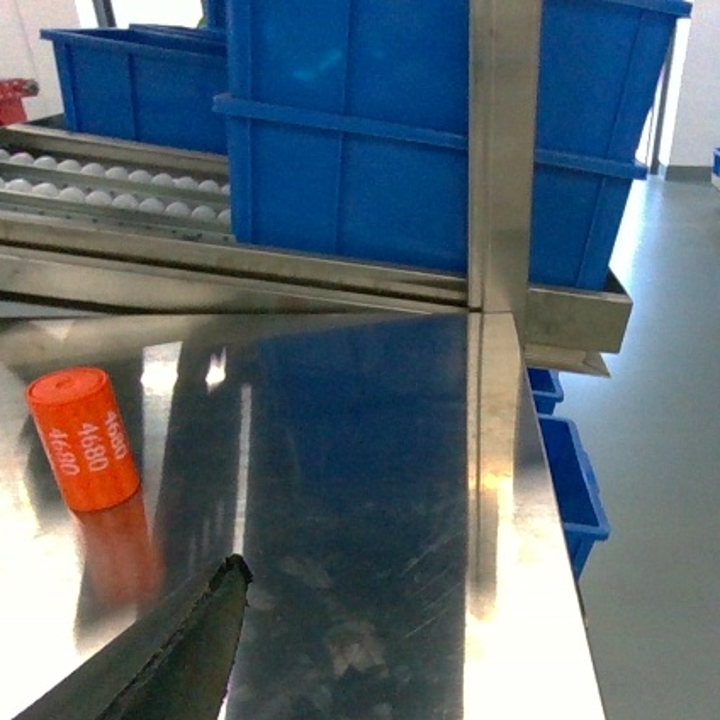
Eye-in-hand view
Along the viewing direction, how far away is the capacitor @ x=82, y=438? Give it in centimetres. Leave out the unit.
41.7

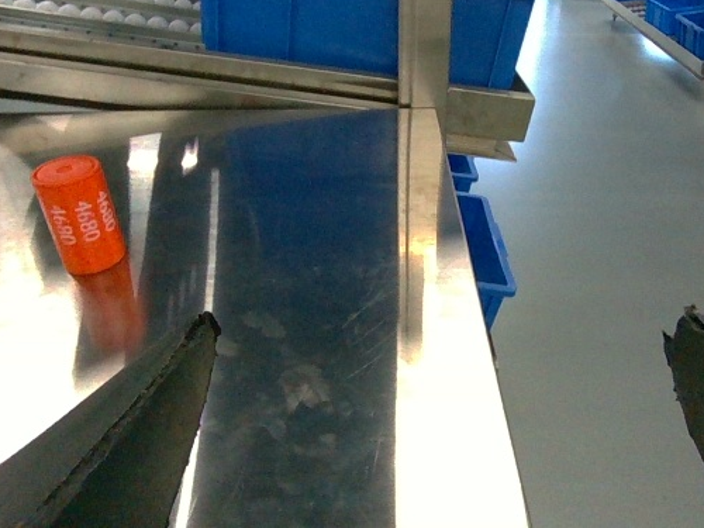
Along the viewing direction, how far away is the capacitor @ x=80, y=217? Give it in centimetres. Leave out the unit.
41.9

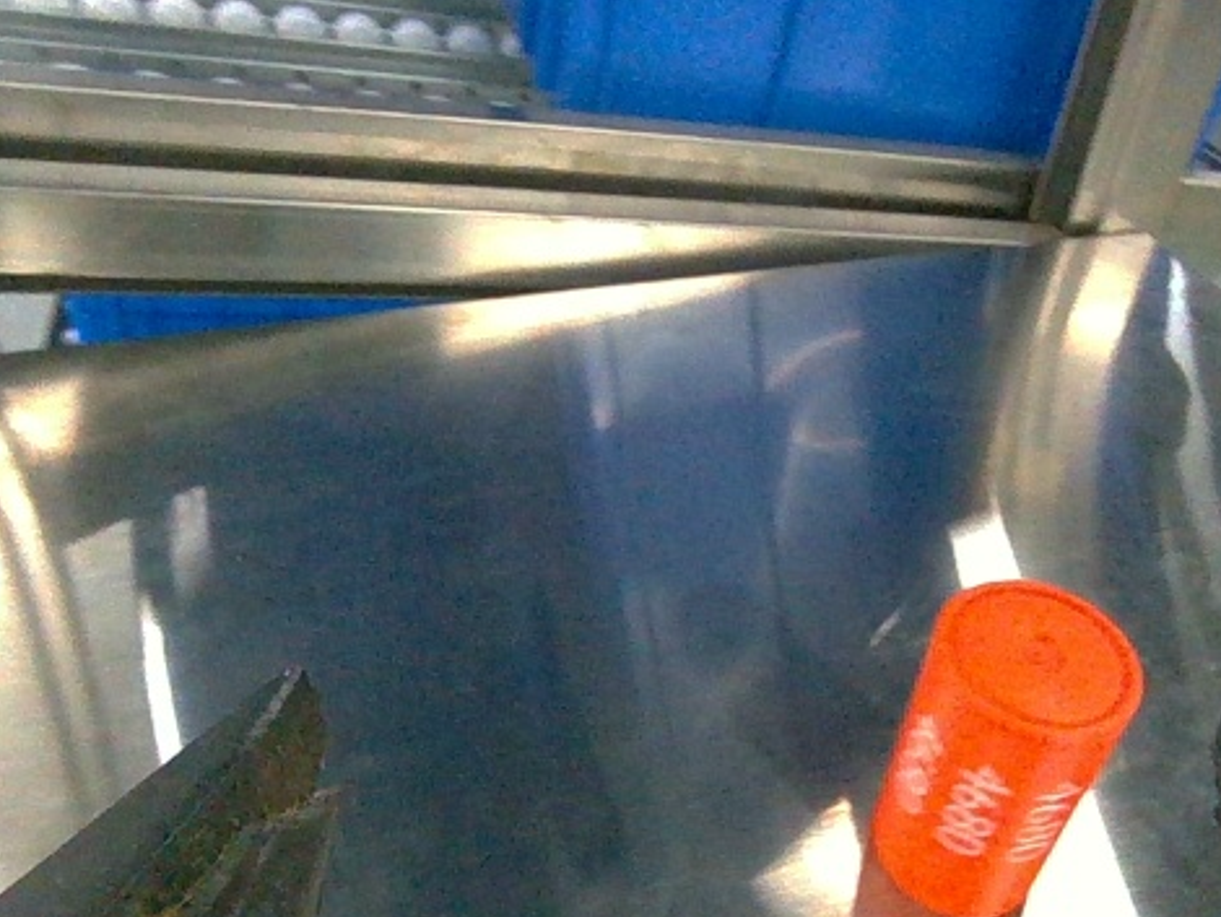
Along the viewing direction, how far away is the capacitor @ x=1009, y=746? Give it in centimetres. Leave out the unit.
23.3

